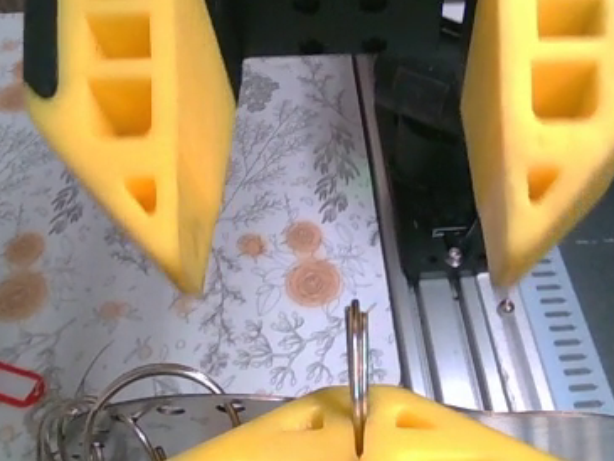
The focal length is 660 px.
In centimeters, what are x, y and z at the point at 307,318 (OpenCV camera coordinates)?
(0.1, 5.9, 45.1)

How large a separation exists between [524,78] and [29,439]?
0.392 m

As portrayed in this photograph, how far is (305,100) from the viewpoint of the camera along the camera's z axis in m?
0.588

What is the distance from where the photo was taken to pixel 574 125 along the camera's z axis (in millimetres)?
97

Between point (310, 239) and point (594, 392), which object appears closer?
point (594, 392)

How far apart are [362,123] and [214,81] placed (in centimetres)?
44.5

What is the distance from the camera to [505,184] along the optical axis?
9.8 centimetres

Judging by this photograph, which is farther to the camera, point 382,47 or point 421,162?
point 421,162

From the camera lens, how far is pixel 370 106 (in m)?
0.581

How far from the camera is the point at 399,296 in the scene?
0.460 m

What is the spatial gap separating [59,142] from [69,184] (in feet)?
1.470

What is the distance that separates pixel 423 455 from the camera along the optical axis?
7.3cm

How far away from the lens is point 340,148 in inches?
21.62

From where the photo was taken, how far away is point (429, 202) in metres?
0.499

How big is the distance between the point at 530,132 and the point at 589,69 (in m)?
0.015

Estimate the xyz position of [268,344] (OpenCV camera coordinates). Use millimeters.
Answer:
(-25, 74, 440)

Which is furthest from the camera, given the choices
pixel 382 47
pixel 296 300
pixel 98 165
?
pixel 296 300

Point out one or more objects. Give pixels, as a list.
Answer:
- keyring [355,360]
